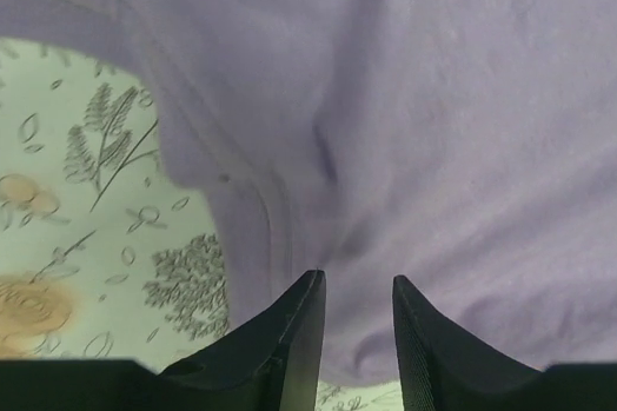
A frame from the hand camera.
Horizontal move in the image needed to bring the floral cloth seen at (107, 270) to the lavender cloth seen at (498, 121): right.
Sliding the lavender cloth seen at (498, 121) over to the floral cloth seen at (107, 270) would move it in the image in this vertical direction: down.
